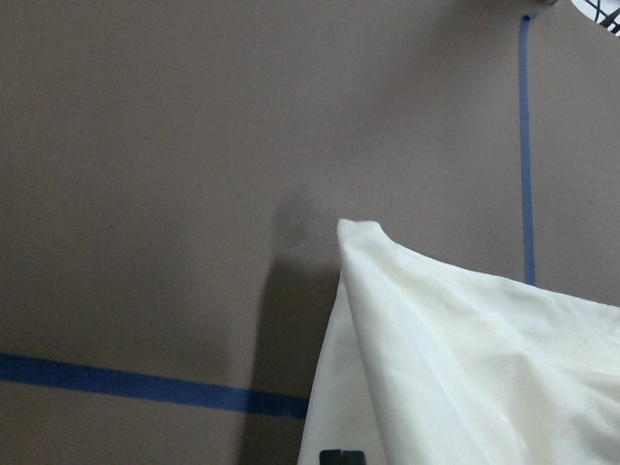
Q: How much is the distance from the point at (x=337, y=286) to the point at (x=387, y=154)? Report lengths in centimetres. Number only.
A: 10.0
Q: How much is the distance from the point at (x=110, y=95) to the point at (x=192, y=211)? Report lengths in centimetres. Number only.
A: 7.1
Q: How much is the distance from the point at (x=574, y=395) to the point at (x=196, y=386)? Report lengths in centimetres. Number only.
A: 23.7
